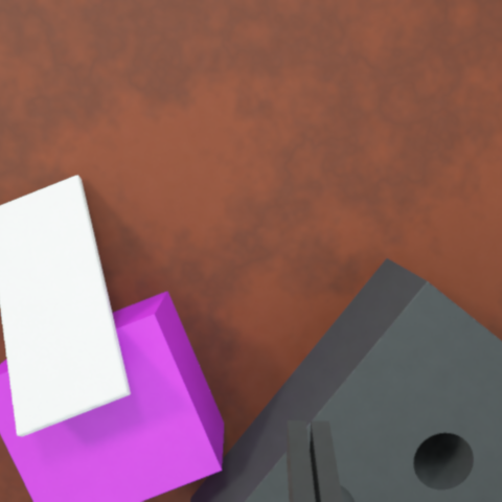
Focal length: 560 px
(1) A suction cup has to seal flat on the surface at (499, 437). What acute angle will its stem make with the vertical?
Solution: 0°
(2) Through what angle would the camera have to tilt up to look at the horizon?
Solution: 82°
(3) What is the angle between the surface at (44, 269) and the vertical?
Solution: 55°
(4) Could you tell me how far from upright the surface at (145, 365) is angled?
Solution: 90°
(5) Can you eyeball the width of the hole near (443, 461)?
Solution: 0.9 inches
